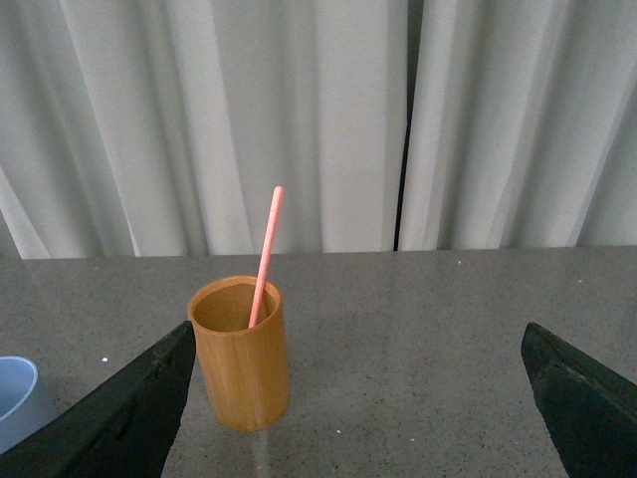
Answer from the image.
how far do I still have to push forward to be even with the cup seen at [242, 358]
The cup seen at [242, 358]: 15.6 cm.
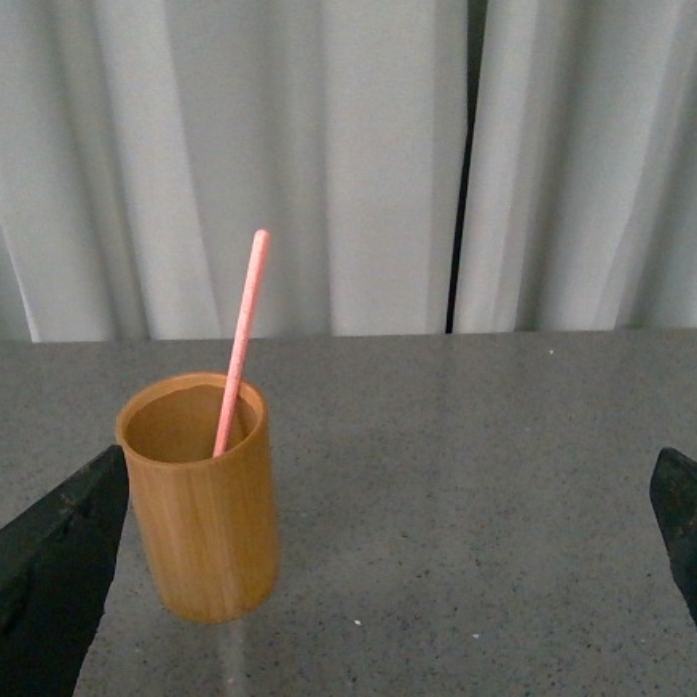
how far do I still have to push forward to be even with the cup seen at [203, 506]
The cup seen at [203, 506]: 15.6 cm.
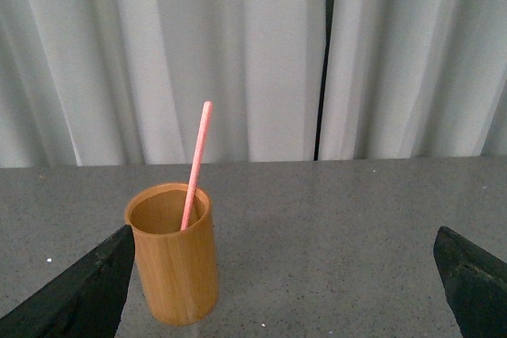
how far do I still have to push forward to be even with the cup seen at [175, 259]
The cup seen at [175, 259]: 15.7 cm.
